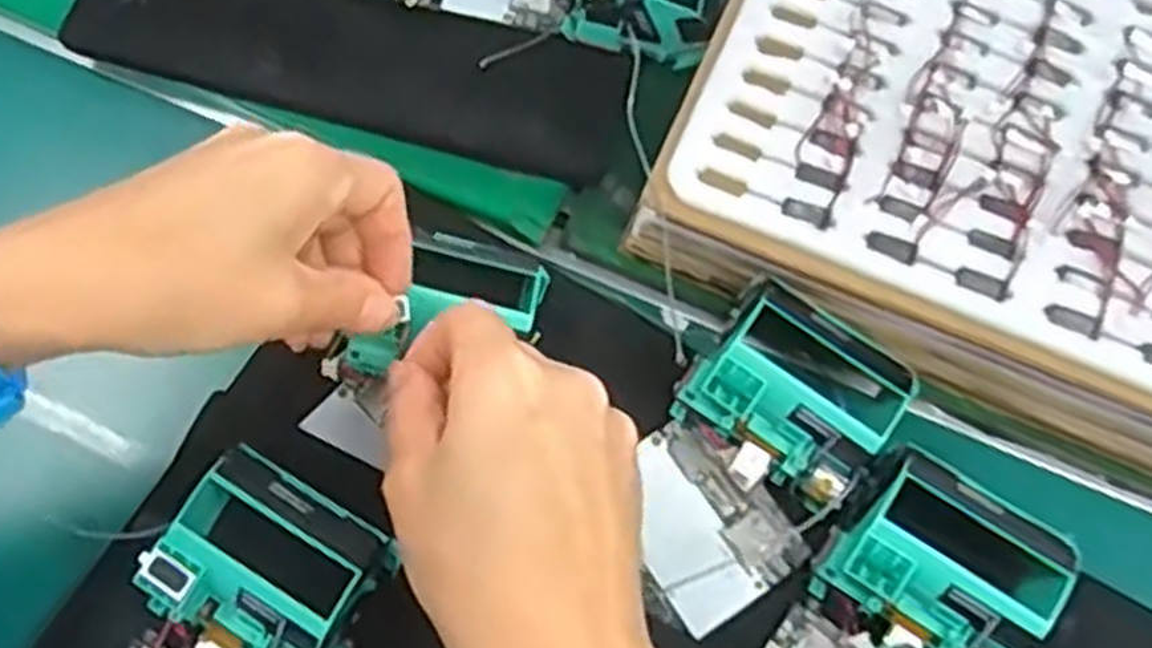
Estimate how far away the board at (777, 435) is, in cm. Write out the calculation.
Endpoints: (849, 329), (652, 611)
Physical size ≈ 12.3 cm
Size in pixels = √((849 − 652)² + (611 − 329)²) = 344 px
Focal length ≈ 1040 px
Distance from the camera = focal length × physical size ÷ size in pixels = 1040 × 12.3 ÷ 344 = 37.2 cm
